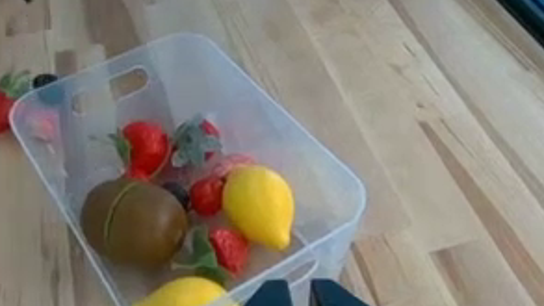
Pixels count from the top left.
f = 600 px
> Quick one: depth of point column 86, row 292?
about 368 millimetres
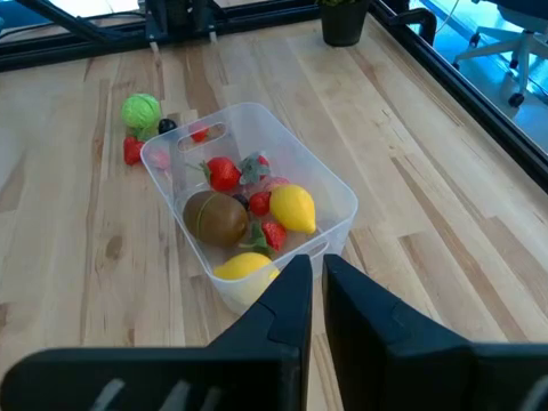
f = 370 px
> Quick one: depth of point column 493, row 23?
about 2227 millimetres
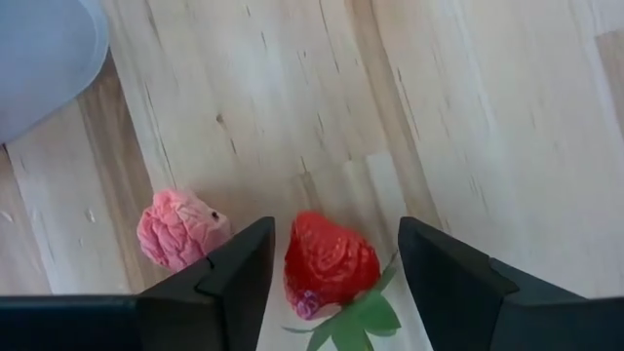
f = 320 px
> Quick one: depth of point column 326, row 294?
about 93 millimetres
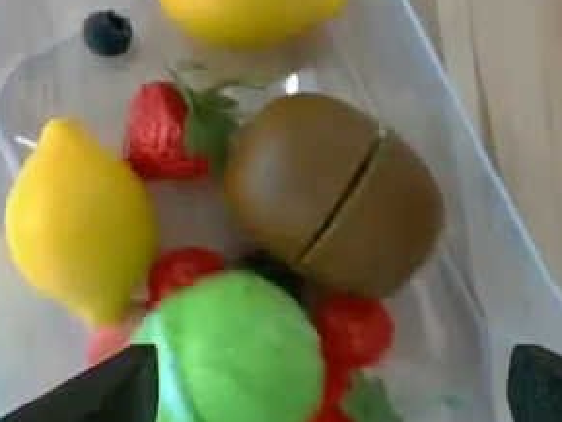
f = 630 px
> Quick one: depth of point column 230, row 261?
about 207 millimetres
